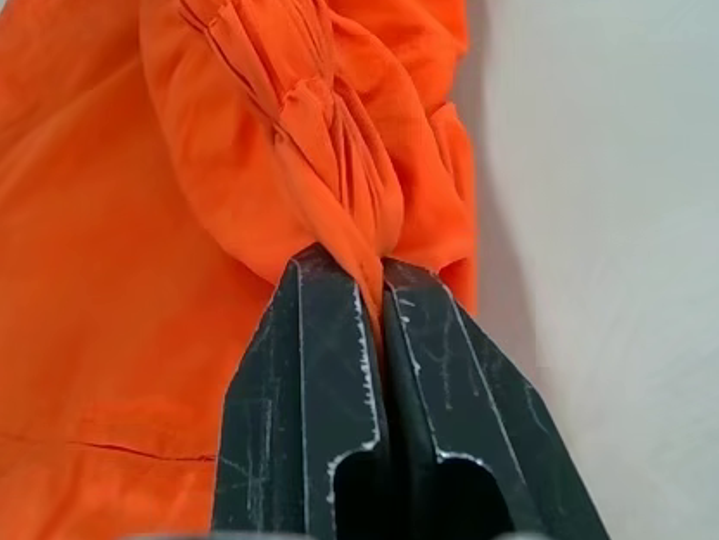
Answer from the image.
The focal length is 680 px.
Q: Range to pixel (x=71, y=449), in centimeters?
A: The camera is 17.7 cm from pixel (x=71, y=449).
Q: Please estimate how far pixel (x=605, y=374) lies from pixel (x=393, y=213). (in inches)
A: roughly 4.6 in
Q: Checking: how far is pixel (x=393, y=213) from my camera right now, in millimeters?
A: 96 mm or so.
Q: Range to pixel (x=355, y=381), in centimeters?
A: 6.5 cm, roughly.
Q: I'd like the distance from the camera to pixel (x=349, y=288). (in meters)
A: 0.076 m from the camera.
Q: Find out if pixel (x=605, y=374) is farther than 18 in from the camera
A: no
